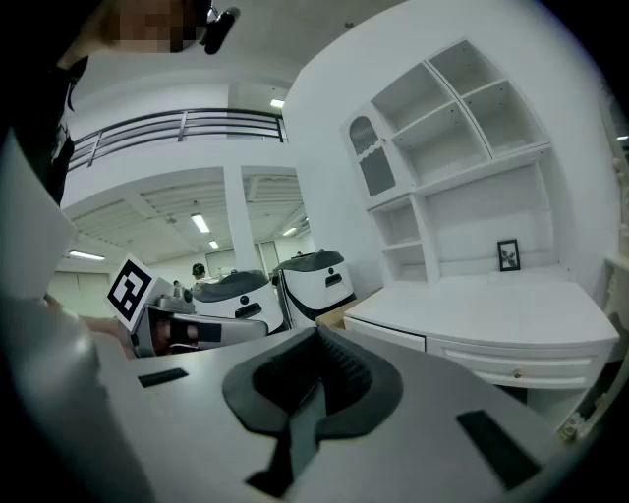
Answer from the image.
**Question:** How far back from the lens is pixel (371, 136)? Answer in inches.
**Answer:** 30 in.

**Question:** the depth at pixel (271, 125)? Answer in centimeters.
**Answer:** 230 cm.

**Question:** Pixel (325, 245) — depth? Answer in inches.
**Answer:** 73 in.

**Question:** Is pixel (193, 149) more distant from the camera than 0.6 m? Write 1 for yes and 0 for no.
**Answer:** 1

